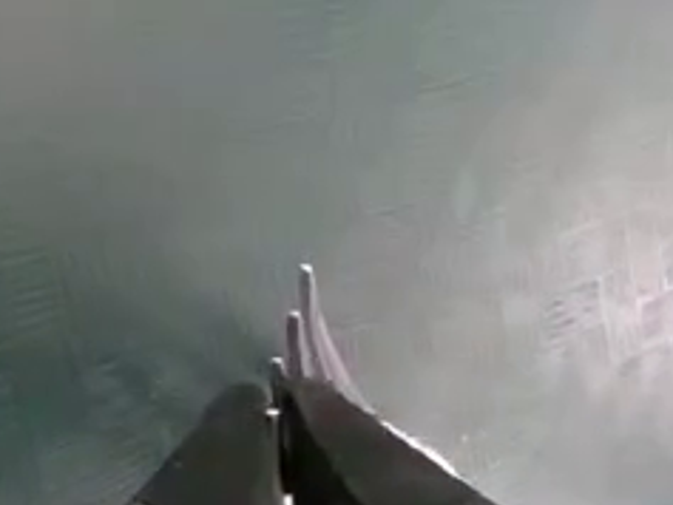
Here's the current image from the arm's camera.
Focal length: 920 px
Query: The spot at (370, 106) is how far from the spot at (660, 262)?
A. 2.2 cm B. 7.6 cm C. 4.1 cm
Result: B
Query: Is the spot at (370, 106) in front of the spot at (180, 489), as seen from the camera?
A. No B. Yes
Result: A
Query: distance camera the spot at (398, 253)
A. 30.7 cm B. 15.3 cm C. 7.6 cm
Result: B
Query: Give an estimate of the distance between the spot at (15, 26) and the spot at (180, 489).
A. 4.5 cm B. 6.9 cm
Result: B
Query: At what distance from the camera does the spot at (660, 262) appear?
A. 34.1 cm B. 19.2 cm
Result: B
